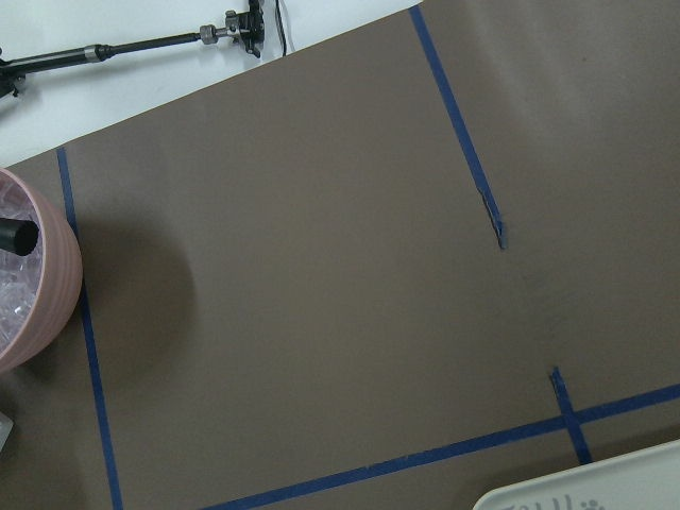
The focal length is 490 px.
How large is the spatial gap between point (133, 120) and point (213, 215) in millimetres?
145

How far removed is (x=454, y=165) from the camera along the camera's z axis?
0.44 metres

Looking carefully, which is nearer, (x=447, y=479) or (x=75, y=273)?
(x=447, y=479)

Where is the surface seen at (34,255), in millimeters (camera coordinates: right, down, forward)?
(-277, -2, 446)

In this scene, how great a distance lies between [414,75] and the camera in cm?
46.4

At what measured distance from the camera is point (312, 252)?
45.4 centimetres

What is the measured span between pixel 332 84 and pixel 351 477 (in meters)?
0.36

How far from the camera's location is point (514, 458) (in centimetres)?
38.8

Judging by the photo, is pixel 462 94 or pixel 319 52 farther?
pixel 319 52

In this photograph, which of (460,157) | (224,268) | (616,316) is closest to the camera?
(616,316)

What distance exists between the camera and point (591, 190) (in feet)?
1.35

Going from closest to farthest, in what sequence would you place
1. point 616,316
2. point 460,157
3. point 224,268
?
point 616,316
point 460,157
point 224,268

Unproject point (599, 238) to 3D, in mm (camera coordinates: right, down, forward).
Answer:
(212, -16, 404)

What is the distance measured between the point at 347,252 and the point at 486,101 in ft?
0.60

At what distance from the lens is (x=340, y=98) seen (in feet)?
1.56

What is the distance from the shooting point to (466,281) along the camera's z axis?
1.378ft

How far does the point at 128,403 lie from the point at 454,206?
1.157 ft

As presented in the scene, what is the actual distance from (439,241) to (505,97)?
0.471 feet

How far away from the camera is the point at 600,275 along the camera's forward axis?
1.307 ft

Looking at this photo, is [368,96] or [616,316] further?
[368,96]

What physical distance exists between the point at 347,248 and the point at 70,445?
326 mm

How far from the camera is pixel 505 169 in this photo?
430 millimetres

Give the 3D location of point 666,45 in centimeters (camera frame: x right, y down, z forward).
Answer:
(27.9, -18.2, 41.9)
